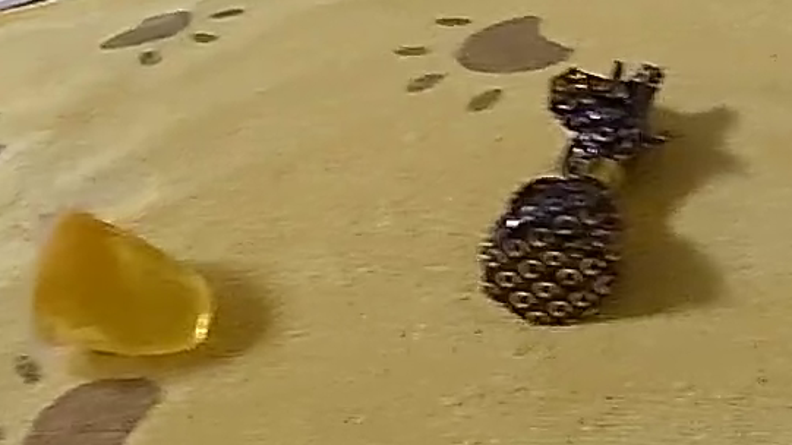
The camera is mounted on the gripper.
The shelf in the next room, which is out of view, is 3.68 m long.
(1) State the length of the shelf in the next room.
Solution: The shelf in the next room is 3.68 m long.
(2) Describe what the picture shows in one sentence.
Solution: A translucent yellow-orange piece and a dark, shiny item with a pattern of small rings and a twisted end lie on a yellowish surface printed with brown paw prints.
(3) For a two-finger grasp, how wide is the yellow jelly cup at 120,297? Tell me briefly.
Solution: About 33 mm, judging by the image.
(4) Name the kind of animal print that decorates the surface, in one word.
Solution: Paw
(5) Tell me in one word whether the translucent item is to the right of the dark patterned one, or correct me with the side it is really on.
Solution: Left
